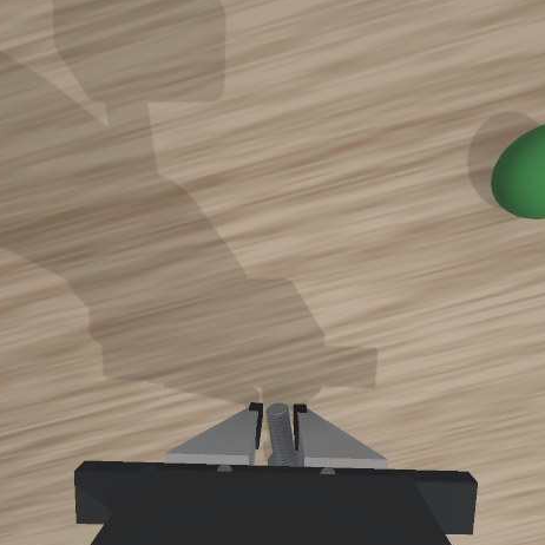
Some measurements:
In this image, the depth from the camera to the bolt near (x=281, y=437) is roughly fourteen centimetres.
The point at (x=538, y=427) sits fifteen centimetres from the camera.
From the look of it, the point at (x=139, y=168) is fifteen centimetres from the camera.
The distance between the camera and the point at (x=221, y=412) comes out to sixteen centimetres.
